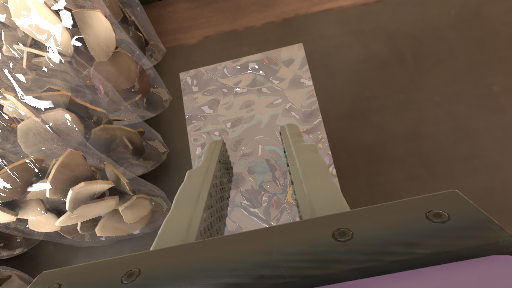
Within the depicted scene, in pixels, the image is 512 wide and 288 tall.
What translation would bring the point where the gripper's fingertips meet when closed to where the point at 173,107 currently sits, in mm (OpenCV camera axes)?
(-64, -32, 44)

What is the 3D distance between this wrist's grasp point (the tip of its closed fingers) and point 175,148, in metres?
0.070

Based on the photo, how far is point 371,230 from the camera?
6.5 centimetres

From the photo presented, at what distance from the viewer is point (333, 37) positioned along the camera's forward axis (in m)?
0.225

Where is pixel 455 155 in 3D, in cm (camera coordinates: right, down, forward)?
(13.1, 0.8, 19.4)

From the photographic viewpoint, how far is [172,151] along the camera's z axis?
222 millimetres

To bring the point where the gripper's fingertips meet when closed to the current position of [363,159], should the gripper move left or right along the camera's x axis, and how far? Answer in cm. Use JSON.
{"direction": "right", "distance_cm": 7.4}

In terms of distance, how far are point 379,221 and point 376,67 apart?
175 mm

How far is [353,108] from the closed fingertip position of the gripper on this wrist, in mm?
79

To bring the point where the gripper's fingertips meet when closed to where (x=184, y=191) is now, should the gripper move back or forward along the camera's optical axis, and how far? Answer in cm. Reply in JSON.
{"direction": "back", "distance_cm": 5.8}

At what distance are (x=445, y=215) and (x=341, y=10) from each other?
205 mm

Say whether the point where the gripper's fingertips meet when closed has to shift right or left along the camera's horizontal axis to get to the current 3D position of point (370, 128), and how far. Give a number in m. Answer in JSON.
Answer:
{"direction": "right", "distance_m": 0.080}

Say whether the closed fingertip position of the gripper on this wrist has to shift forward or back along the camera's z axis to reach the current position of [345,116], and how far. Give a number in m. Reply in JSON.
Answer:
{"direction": "forward", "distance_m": 0.024}

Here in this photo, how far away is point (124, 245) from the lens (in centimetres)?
21.1

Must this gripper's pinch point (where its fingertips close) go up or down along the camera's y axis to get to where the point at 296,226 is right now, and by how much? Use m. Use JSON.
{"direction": "down", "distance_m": 0.016}

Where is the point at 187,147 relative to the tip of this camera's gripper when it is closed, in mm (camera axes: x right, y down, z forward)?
(-51, -1, 35)

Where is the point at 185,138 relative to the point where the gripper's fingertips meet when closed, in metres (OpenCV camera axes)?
(-0.053, -0.008, 0.037)

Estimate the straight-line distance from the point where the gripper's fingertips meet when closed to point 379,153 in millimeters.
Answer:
86

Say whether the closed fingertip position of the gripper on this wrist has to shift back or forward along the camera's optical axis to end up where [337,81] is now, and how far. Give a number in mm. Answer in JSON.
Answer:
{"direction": "forward", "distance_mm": 31}

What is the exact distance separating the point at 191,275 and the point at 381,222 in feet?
0.145
